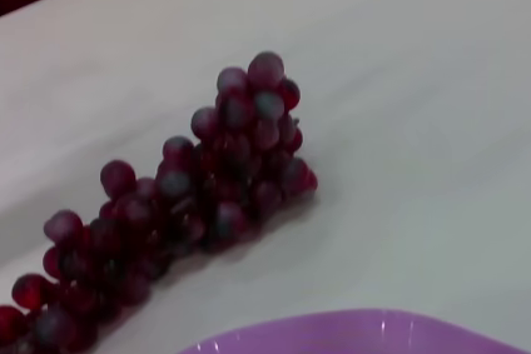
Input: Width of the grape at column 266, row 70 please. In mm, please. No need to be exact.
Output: 19 mm.
